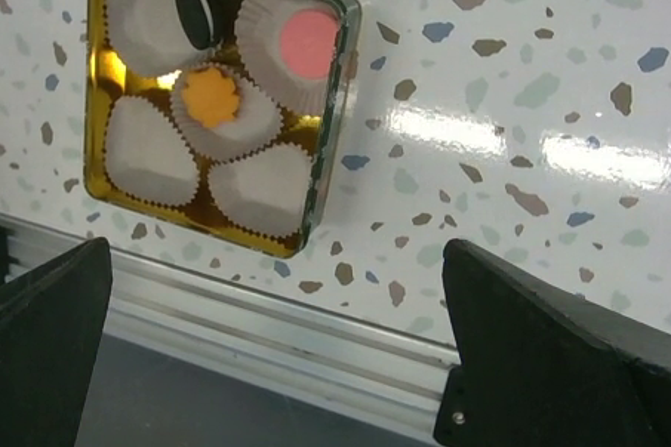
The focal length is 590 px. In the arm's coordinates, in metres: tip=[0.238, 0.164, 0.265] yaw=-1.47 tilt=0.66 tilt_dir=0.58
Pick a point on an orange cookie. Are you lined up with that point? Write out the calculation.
Orange cookie: pixel (212, 99)
Going straight down, the gripper lands at: (414, 102)
Gap right in the picture ~ -0.136 m
Gap up in the picture ~ -0.003 m
Picture right, in the arm's axes = (cos(yaw), sin(yaw)) = (cos(-1.47), sin(-1.47)) = (0.101, -0.995)
Picture up, in the arm's axes = (-sin(yaw), cos(yaw)) = (0.995, 0.101)
Move = gap right * picture right + gap up * picture up = -0.136 * (0.101, -0.995) + (-0.003) * (0.995, 0.101) = (-0.017, 0.135) m
Target = tip + move = (0.238, 0.164) + (-0.017, 0.135) = (0.221, 0.299) m
Distance to move = sqrt((-0.017)**2 + 0.135**2) = 0.136 m
Lined up (within 0.02 m)? 0.136 >= 0.02, so no
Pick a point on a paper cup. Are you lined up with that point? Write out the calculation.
Paper cup: pixel (148, 163)
Going straight down, the gripper lands at: (414, 102)
Gap right in the picture ~ -0.198 m
Gap up in the picture ~ -0.057 m
Picture right, in the arm's axes = (cos(yaw), sin(yaw)) = (cos(-1.47), sin(-1.47)) = (0.101, -0.995)
Picture up, in the arm's axes = (-sin(yaw), cos(yaw)) = (0.995, 0.101)
Move = gap right * picture right + gap up * picture up = -0.198 * (0.101, -0.995) + (-0.057) * (0.995, 0.101) = (-0.077, 0.191) m
Target = tip + move = (0.238, 0.164) + (-0.077, 0.191) = (0.161, 0.355) m
Distance to move = sqrt((-0.077)**2 + 0.191**2) = 0.206 m
Lined up (within 0.02 m)? 0.206 >= 0.02, so no
